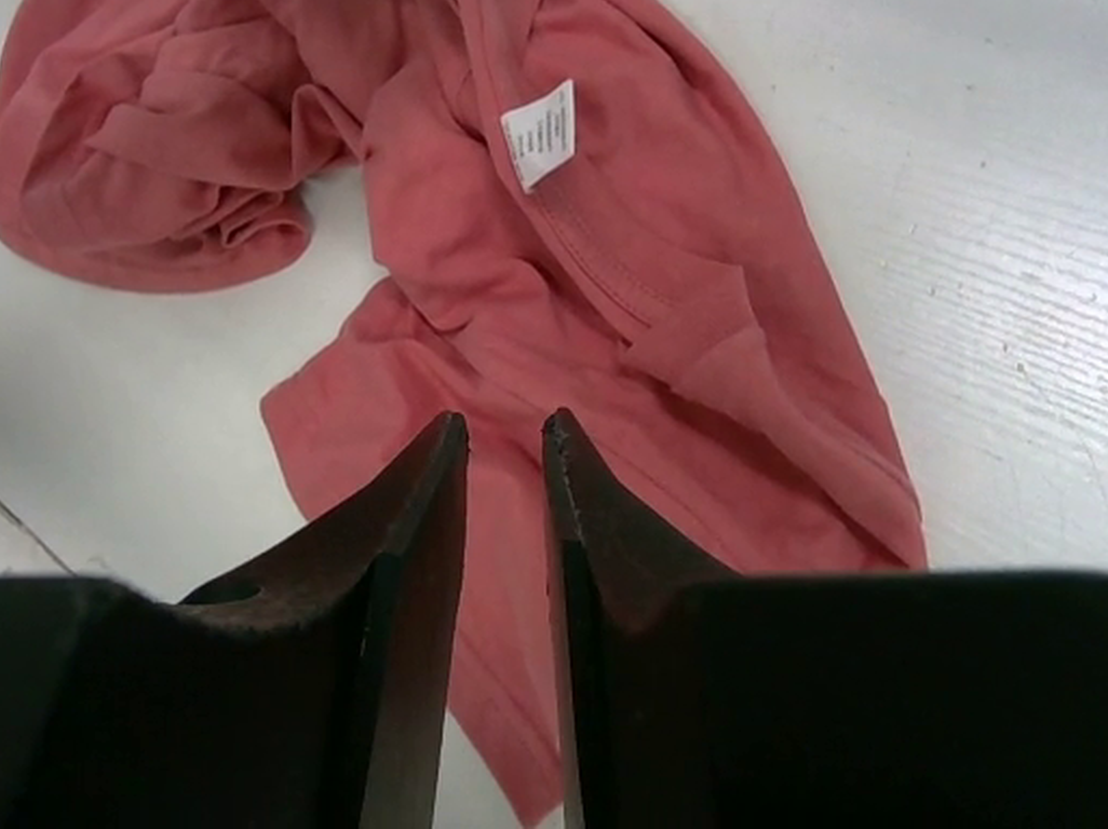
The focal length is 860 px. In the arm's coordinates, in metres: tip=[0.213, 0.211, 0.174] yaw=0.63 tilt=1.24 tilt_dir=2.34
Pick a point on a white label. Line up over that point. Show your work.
White label: at (541, 128)
Where the gripper would land: (688, 514)
Offset right in the picture ~ -0.021 m
Offset up in the picture ~ 0.108 m
Picture right, in the arm's axes = (cos(yaw), sin(yaw)) = (cos(0.63), sin(0.63)) = (0.808, 0.589)
Picture up, in the arm's axes = (-sin(yaw), cos(yaw)) = (-0.589, 0.808)
Move = offset right * picture right + offset up * picture up = -0.021 * (0.808, 0.589) + 0.108 * (-0.589, 0.808) = (-0.081, 0.075) m
New position = tip + move = (0.213, 0.211) + (-0.081, 0.075) = (0.132, 0.286) m
Length of the move = sqrt((-0.081)**2 + 0.075**2) = 0.110 m
Lined up already (within 0.02 m)? 0.110 >= 0.02, so no
